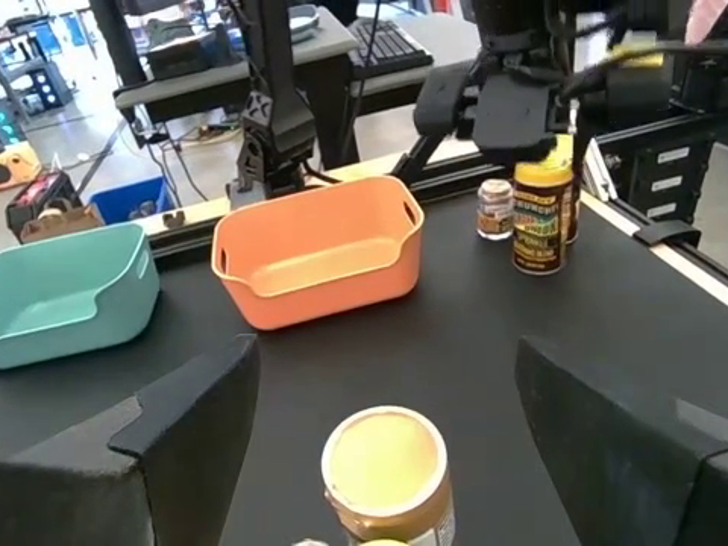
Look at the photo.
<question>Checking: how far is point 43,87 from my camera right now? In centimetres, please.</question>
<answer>422.0</answer>
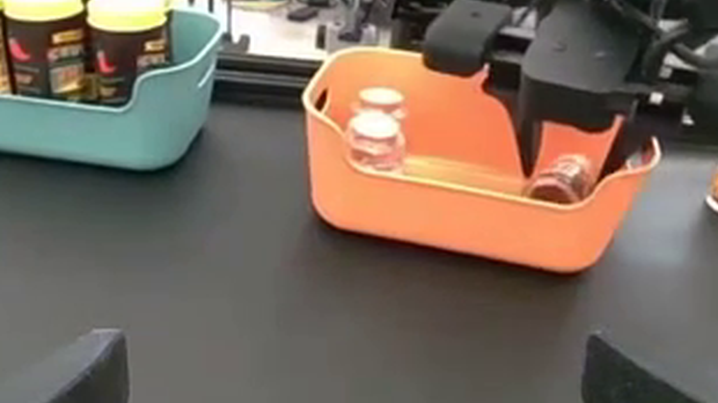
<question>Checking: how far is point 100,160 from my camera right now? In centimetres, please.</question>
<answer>50.7</answer>
